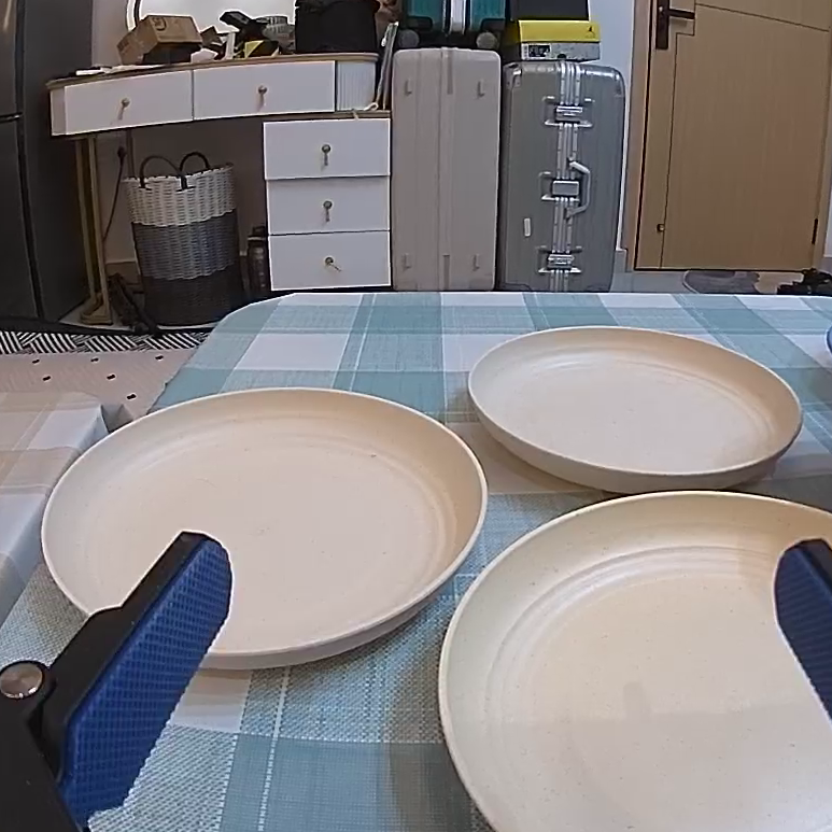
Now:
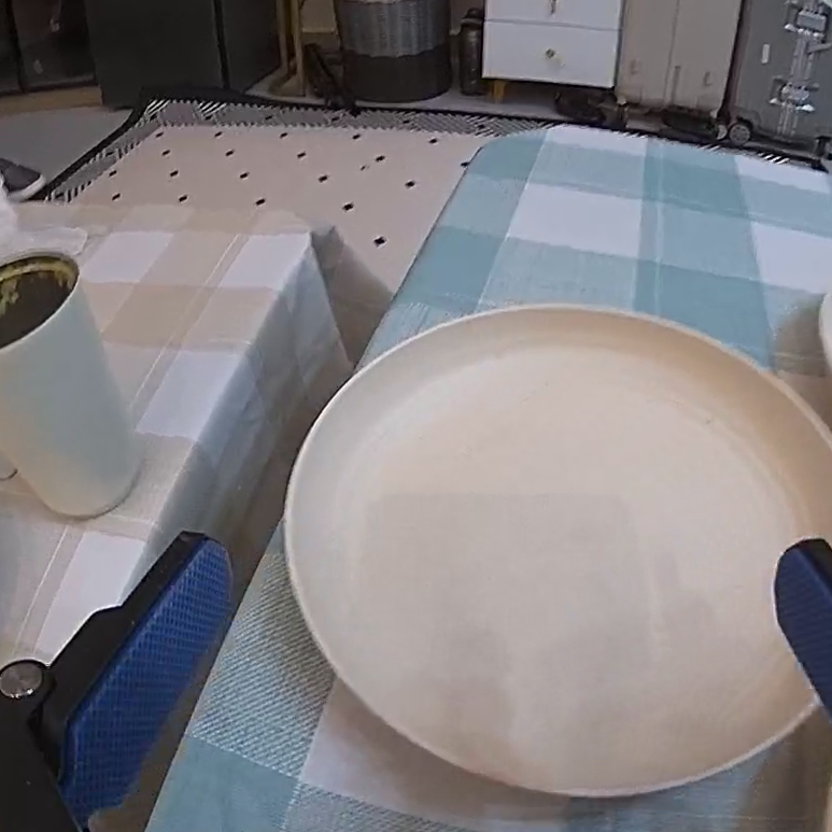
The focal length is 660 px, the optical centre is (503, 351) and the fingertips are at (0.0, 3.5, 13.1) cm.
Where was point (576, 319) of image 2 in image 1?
[263, 399]
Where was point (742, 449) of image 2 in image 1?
[400, 469]
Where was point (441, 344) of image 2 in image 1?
[156, 427]
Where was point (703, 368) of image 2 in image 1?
[366, 420]
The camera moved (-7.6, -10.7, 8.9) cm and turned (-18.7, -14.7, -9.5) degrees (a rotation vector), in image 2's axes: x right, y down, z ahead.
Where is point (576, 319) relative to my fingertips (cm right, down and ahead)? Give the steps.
Same point in image 1: (263, 399)
Lens distortion: small
Corrected for the turn = (263, 399) rotated by (18.7, 14.7, 9.5) degrees = (451, 157)
Parallax in y = 157 − 319 = -162 px
Pixels from centre = 157 − 351 = -194 px
Depth = (focal length × move down − pixels from centre × move ahead) ÷ parallax = (660 × (-10.7) − (-194) × 8.9) ÷ (-162) = (-7062 − (-1726.6)) ÷ (-162) = -5335.4 ÷ (-162) = 32.9 cm
Right of the camera = (x − centre x) × depth ÷ focal length = (576 − 503) × 32.9 ÷ 660 = 3.6 cm
Down from the camera = (y − centre y) × depth ÷ focal length = (319 − 351) × 32.9 ÷ 660 = -1.6 cm
From the fingertips = (right, down, depth) − fingertips = (3.6, -1.6, 32.9) − (0.0, 3.5, 13.1) = (3.6, -5.1, 19.8) cm
Between the fingers? no
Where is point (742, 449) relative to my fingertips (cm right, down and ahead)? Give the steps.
Same point in image 1: (400, 469)
Lens distortion: small
Corrected for the turn = (400, 469) rotated by (18.7, 14.7, 9.5) degrees = (571, 247)
Parallax in y = 247 − 449 = -202 px
Pixels from centre = 247 − 351 = -104 px
Depth = (focal length × move down − pixels from centre × move ahead) ÷ parallax = (660 × (-10.7) − (-104) × 8.9) ÷ (-202) = (-7062 − (-925.6)) ÷ (-202) = -6136.4 ÷ (-202) = 30.4 cm
Right of the camera ≈ 11.6 cm
Down from the camera ≈ 4.7 cm
From the fingertips = (right, down, depth) − fingertips = (11.6, 4.7, 30.4) − (0.0, 3.5, 13.1) = (11.6, 1.2, 17.3) cm
Between the fingers? no
